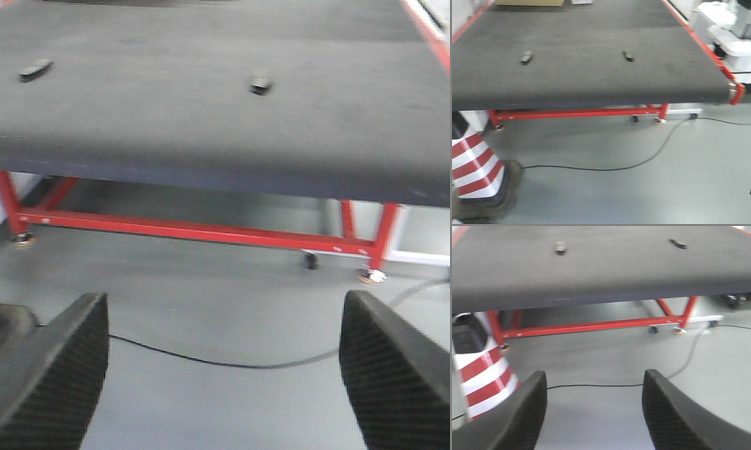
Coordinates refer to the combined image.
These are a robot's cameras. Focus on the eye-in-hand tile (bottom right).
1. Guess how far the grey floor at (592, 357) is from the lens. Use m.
1.508m
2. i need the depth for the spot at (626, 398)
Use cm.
126.5cm
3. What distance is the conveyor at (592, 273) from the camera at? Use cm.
72.6cm
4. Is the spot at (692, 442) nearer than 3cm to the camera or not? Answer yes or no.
no
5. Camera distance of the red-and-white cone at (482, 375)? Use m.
0.854m
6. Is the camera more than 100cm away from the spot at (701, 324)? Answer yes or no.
yes
